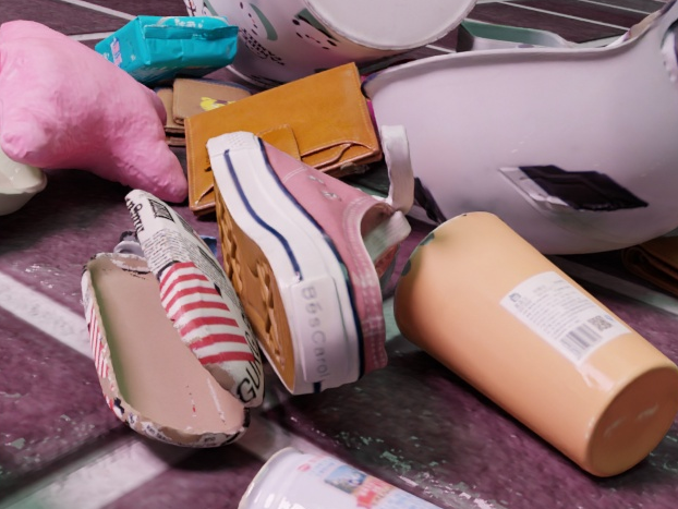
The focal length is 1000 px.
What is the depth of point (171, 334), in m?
0.42
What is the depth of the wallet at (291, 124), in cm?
67.9
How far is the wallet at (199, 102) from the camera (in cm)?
84.9
